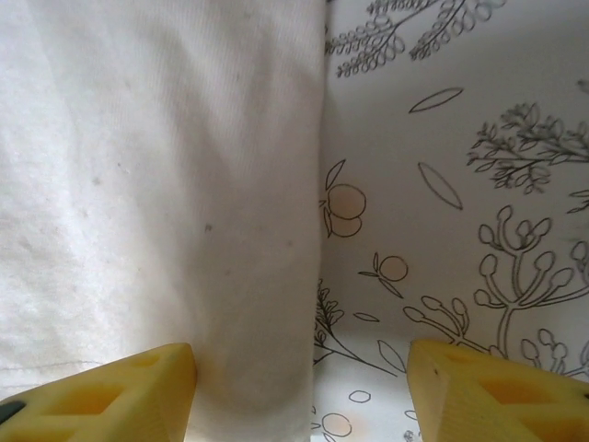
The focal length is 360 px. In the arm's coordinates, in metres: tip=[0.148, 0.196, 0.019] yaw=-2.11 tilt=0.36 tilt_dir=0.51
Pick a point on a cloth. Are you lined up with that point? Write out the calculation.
Cloth: pixel (160, 120)
Going straight down, the gripper lands at: (304, 352)
Error right in the picture: about -0.034 m
Error up in the picture: about 0.060 m
Picture right, in the arm's axes = (cos(yaw), sin(yaw)) = (cos(-2.11), sin(-2.11)) = (-0.513, -0.858)
Picture up, in the arm's axes = (-sin(yaw), cos(yaw)) = (0.858, -0.513)
Move = error right * picture right + error up * picture up = -0.034 * (-0.513, -0.858) + 0.060 * (0.858, -0.513) = (0.069, -0.002) m
Goal = tip + move = (0.148, 0.196) + (0.069, -0.002) = (0.217, 0.194) m
Distance to move = sqrt(0.069^2 + (-0.002)^2) = 0.069 m
Lined up (within 0.02 m)? 0.069 >= 0.02, so no
